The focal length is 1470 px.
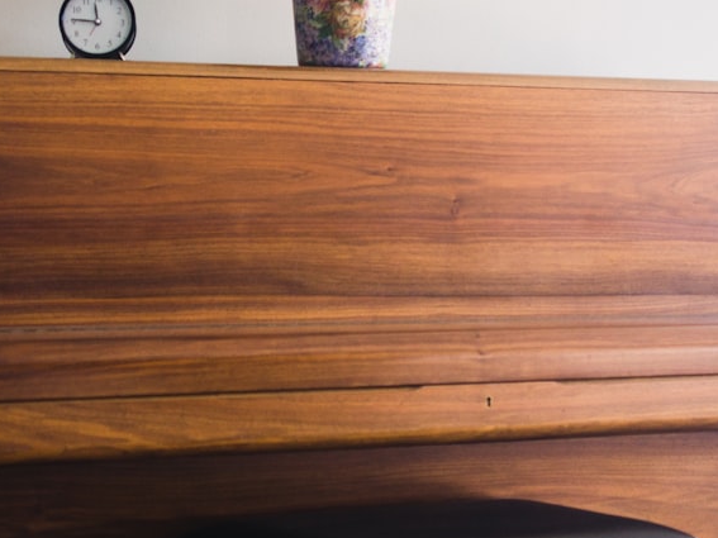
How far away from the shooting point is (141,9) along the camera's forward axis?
7.52 ft

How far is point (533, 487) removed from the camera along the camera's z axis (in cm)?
218

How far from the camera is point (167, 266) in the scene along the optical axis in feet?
6.12

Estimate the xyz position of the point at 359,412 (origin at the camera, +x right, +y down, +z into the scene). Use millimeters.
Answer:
(0, 167, 1709)

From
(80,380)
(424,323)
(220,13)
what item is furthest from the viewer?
(220,13)

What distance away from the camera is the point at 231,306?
1.88 m

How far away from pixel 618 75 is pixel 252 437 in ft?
4.09

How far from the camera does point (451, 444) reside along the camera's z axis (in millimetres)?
2142

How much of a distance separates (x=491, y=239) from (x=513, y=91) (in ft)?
0.72

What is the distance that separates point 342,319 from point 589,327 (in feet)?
1.06

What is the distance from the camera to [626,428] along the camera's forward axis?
6.01 ft

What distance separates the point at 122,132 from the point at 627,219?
2.43 feet

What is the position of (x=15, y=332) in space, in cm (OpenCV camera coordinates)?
(-39, 7, 168)

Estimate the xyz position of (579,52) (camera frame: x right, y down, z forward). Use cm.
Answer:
(39, -38, 258)

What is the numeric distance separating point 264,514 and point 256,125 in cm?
52

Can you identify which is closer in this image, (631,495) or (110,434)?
(110,434)

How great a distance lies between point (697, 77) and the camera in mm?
2656

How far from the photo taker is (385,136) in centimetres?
199

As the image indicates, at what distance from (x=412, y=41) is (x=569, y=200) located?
518 mm

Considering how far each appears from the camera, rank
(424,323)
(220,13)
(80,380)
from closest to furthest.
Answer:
1. (80,380)
2. (424,323)
3. (220,13)

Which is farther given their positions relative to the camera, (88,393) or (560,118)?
(560,118)

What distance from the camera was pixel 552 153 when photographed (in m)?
2.09

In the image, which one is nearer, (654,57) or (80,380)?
(80,380)
